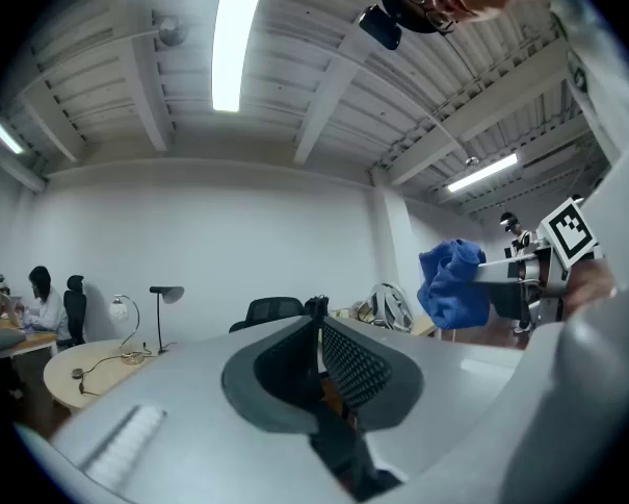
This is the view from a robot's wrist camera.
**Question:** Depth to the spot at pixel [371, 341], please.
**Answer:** The camera is 0.076 m from the spot at pixel [371, 341].

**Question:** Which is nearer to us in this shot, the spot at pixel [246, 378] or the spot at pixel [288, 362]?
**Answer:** The spot at pixel [246, 378], by the look of it.

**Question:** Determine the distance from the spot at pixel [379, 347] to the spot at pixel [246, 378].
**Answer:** 0.062 m

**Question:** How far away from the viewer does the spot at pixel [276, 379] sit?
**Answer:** That's 0.072 m.

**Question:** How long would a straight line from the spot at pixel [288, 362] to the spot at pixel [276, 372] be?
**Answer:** Just about 0.011 m.

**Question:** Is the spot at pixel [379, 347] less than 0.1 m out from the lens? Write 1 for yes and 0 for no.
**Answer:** 1

